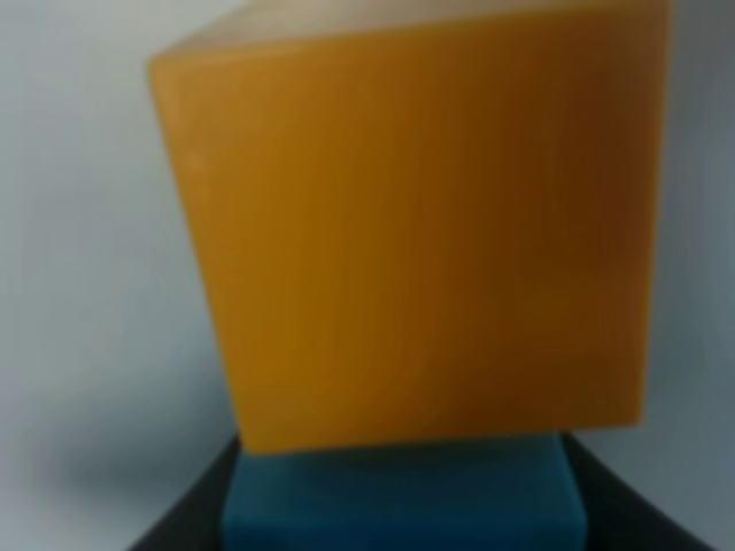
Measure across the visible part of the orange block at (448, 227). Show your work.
Real size: about 4.9 cm
Opposite edges: (190, 227), (655, 227)
Size in the image = 655 - 190 = 465 px
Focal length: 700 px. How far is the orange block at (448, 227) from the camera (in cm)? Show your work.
Distance = focal length * real size / size in the image = 700 * 4.9 / 465 = 7.4 cm
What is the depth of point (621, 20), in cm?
6.2
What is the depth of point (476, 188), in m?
0.071
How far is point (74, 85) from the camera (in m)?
0.113
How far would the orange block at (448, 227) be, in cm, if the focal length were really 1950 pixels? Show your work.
Distance = focal length * real size / size in the image = 1950 * 4.9 / 465 = 20.5 cm
